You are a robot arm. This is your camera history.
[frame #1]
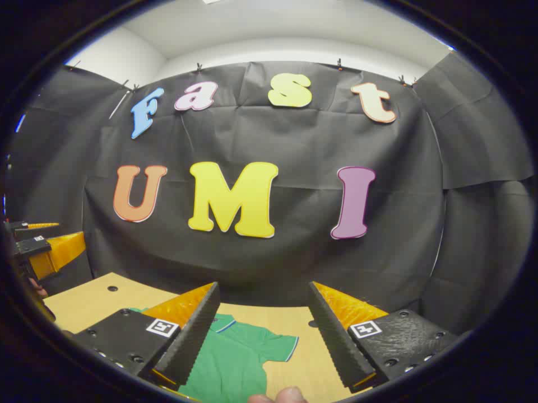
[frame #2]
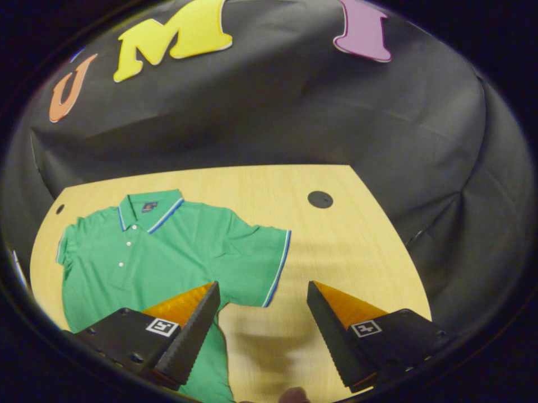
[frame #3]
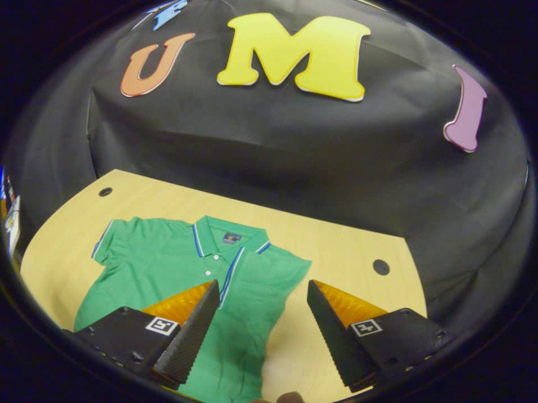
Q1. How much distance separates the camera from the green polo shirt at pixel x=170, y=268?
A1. About 0.272 m

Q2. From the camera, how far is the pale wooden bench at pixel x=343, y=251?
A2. About 0.392 m

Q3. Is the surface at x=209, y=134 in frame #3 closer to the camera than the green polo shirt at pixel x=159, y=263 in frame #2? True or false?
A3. False

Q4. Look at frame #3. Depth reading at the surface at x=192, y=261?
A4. About 0.303 m

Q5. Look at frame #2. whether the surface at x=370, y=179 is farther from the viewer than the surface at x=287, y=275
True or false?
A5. True

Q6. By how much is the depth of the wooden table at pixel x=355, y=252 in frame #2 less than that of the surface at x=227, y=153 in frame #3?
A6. 0.204 m

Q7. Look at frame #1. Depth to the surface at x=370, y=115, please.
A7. About 0.648 m

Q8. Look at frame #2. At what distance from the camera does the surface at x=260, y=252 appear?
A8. About 0.265 m

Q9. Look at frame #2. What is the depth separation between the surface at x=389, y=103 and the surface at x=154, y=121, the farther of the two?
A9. About 0.047 m

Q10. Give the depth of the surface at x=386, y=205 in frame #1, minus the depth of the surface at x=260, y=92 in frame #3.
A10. 0.264 m

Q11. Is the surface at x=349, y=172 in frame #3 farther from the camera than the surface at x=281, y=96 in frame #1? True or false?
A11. False

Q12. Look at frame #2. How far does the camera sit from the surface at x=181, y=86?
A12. About 0.297 m

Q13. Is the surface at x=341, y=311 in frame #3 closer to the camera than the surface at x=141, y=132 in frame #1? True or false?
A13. True

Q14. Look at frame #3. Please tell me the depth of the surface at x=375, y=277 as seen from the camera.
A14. About 0.327 m

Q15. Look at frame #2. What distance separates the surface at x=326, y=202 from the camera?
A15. About 0.359 m

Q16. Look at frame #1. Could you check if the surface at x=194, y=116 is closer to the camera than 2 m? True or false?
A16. True

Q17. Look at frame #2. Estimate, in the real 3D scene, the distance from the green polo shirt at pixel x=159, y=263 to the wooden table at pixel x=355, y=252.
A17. About 0.313 m

